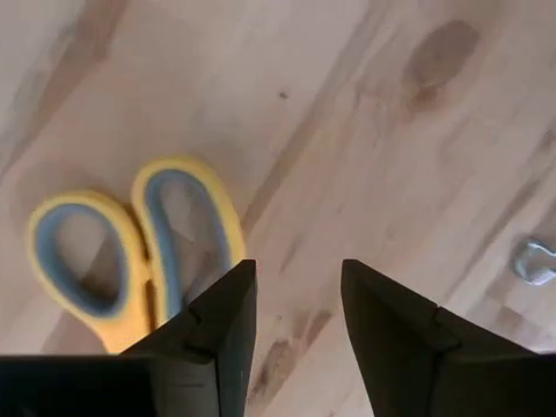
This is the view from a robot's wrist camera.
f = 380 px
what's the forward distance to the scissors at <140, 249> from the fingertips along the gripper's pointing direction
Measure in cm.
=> Roughly 2.3 cm.
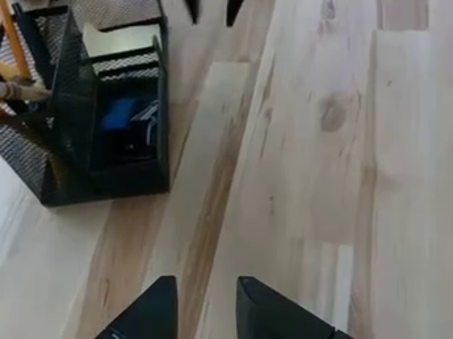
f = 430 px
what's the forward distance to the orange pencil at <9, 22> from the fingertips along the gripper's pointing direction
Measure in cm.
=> Roughly 21.9 cm.
